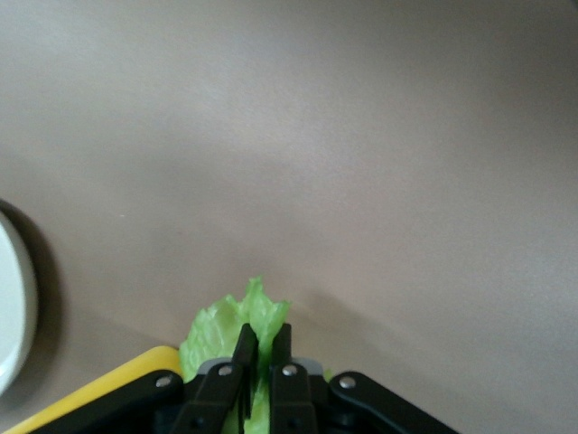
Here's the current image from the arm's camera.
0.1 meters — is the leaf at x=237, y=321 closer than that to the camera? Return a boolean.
false
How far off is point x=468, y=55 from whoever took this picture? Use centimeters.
Looks like 20.5 centimeters.
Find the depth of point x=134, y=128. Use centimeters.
Depth: 26.3 centimeters.
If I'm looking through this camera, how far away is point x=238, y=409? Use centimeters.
It's roughly 11.2 centimeters from the lens.
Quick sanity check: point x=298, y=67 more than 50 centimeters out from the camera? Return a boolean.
false
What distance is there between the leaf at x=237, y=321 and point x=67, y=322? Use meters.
Roughly 0.198 meters.
